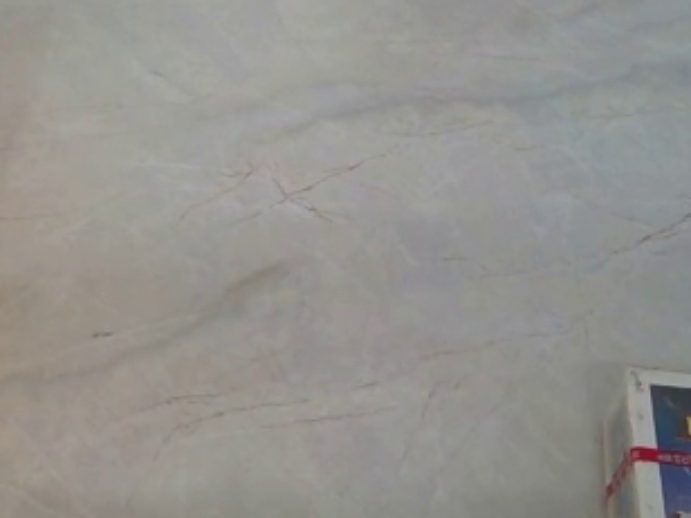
### Which one is more distant from the lens: pixel 106,310 or pixel 409,52?
1: pixel 409,52
2: pixel 106,310
1: pixel 409,52

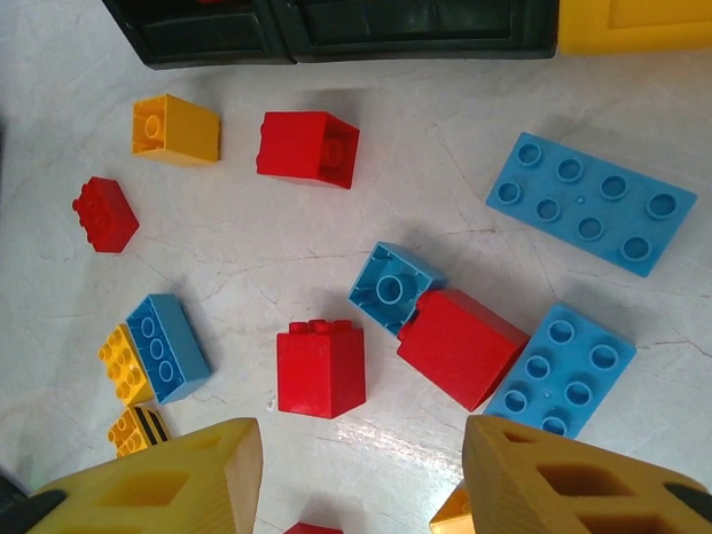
### Which one is more distant from the lens: pixel 124,207 or pixel 451,188?
1: pixel 451,188
2: pixel 124,207
2: pixel 124,207

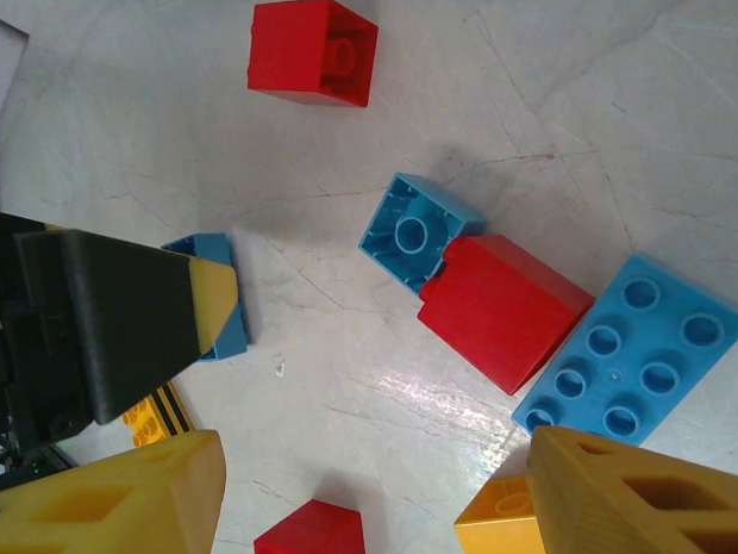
### Which one is more distant from the lens: pixel 565,33 or pixel 179,394?
1: pixel 565,33
2: pixel 179,394
2: pixel 179,394

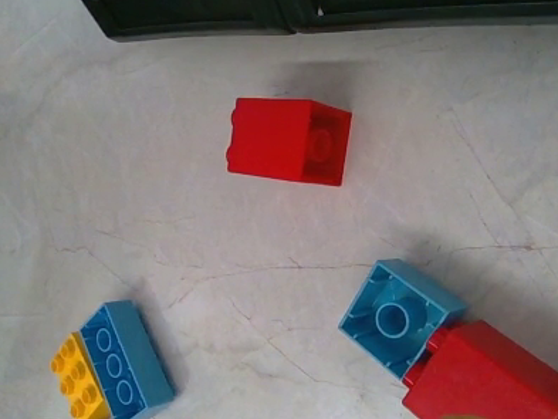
### Which one is more distant from the lens: pixel 290,159 or pixel 210,266?
1: pixel 210,266
2: pixel 290,159
1: pixel 210,266

